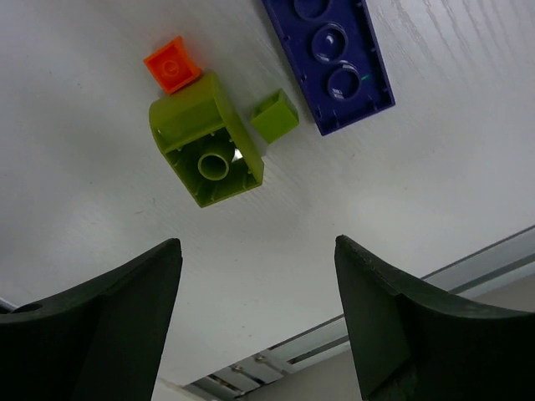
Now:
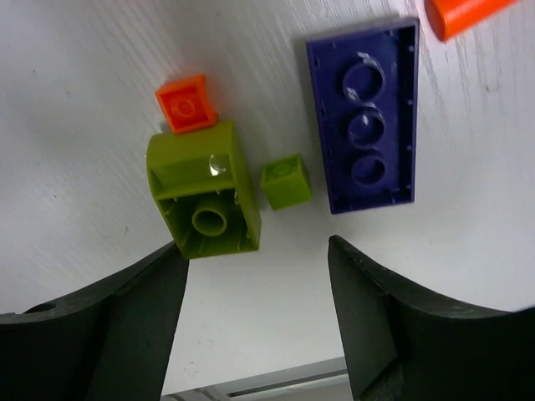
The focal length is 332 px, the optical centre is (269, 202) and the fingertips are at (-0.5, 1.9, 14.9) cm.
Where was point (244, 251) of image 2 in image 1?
[250, 188]
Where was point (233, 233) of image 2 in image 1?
[237, 174]
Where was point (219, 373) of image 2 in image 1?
[272, 335]
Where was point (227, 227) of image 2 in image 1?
[230, 168]
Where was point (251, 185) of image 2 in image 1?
[243, 127]
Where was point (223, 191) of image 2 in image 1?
[216, 132]
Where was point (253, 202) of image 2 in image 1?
[250, 144]
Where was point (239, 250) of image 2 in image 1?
[245, 188]
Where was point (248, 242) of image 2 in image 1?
[251, 179]
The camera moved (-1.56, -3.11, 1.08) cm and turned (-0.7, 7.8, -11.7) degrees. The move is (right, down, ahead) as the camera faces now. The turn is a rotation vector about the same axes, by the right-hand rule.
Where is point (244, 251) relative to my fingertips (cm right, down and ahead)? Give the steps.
Match in image 1: (250, 188)
Lens distortion: small
Corrected for the turn = (250, 188) rotated by (0.7, -7.8, 11.7) degrees = (208, 175)
Parallax in y = 175 - 251 = -76 px
Pixels from centre = 175 - 202 = -27 px
Depth = (focal length * move down - pixels from centre * move ahead) / parallax = (332 * (-3.11) - (-27) * 1.08) / (-76) = (-1032.52 - (-29.16)) / (-76) = -1003.36 / (-76) = 13.2 cm
Right of the camera = (x - centre x) * depth / focal length = (244 - 269) * 13.2 / 332 = -1.0 cm
Down from the camera = (y - centre y) * depth / focal length = (251 - 202) * 13.2 / 332 = 1.9 cm
From the fingertips = (right, down, depth) - fingertips = (-1.0, 1.9, 13.2) - (-0.5, 1.9, 14.9) = (-0.5, 0.0, -1.7) cm
Would the fingertips close on that exact spot? maybe
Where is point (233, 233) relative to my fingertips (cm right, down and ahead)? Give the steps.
Match in image 1: (237, 174)
Lens distortion: small
Corrected for the turn = (237, 174) rotated by (0.7, -7.8, 11.7) degrees = (198, 159)
Parallax in y = 159 - 233 = -74 px
Pixels from centre = 159 - 202 = -43 px
Depth = (focal length * move down - pixels from centre * move ahead) / parallax = (332 * (-3.11) - (-43) * 1.08) / (-74) = (-1032.52 - (-46.44)) / (-74) = -986.08 / (-74) = 13.3 cm
Right of the camera = (x - centre x) * depth / focal length = (233 - 269) * 13.3 / 332 = -1.4 cm
Down from the camera = (y - centre y) * depth / focal length = (233 - 202) * 13.3 / 332 = 1.2 cm
From the fingertips = (right, down, depth) - fingertips = (-1.4, 1.2, 13.3) - (-0.5, 1.9, 14.9) = (-0.9, -0.7, -1.6) cm
Would the fingertips close on that exact spot? maybe
